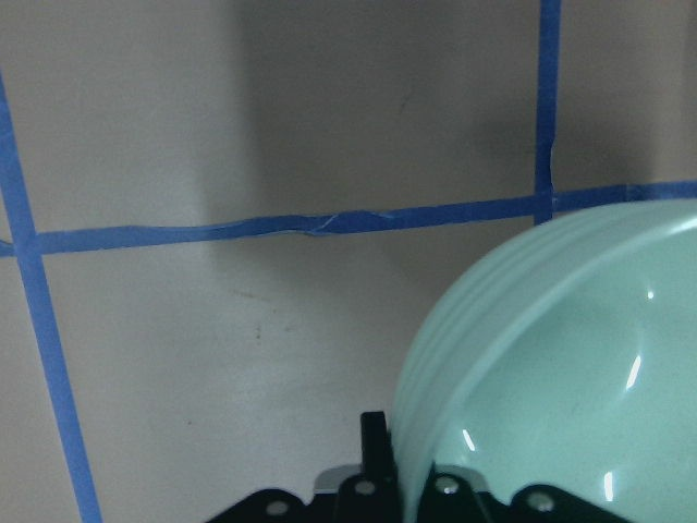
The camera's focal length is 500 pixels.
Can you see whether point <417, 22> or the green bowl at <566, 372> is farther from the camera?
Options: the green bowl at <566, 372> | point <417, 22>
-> point <417, 22>
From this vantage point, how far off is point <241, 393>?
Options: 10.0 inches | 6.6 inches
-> 10.0 inches
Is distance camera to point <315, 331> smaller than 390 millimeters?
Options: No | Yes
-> Yes
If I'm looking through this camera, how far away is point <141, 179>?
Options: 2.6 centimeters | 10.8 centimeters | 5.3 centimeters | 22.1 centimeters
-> 22.1 centimeters
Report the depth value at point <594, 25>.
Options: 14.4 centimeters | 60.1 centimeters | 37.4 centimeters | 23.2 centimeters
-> 23.2 centimeters
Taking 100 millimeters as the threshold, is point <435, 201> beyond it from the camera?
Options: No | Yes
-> Yes
